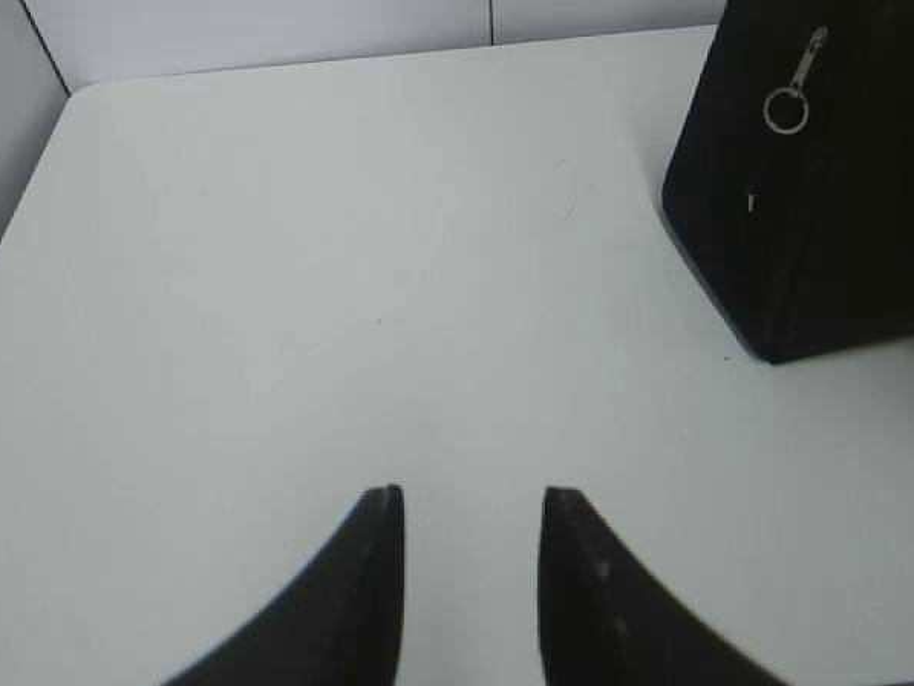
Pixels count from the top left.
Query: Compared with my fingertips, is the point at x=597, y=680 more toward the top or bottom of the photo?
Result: bottom
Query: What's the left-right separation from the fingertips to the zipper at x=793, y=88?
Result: right by 14.9 cm
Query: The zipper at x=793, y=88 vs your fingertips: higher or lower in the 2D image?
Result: higher
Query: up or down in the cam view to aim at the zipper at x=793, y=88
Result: up
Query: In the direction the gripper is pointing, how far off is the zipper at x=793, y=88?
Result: about 26.6 cm
